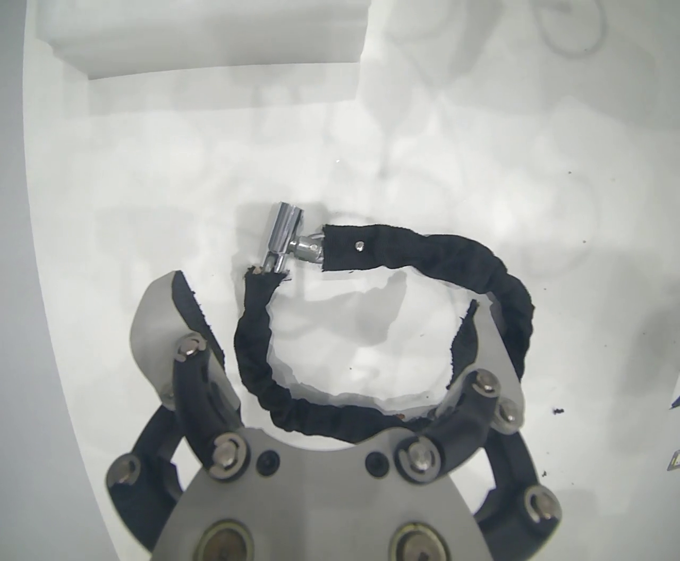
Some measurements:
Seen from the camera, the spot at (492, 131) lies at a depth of 0.18 metres.
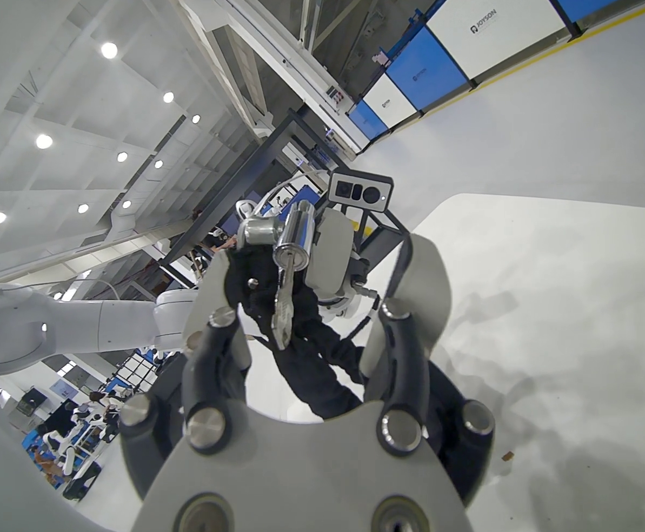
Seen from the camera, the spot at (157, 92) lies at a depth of 4.24 metres.
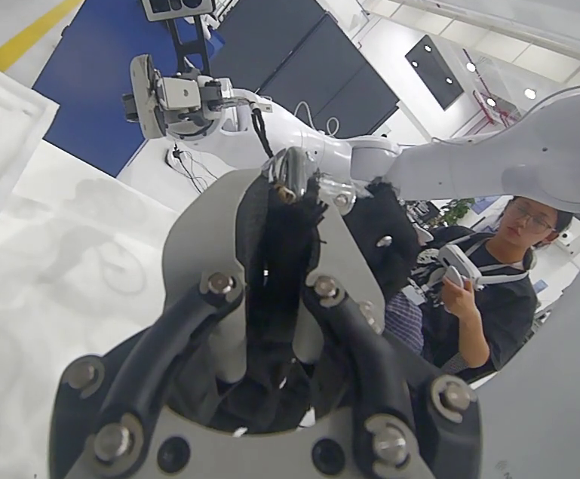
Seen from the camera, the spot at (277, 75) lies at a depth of 3.65 metres.
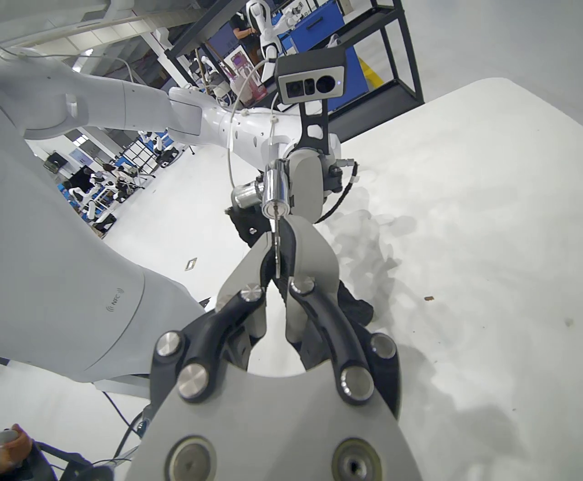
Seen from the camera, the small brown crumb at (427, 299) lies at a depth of 0.28 metres.
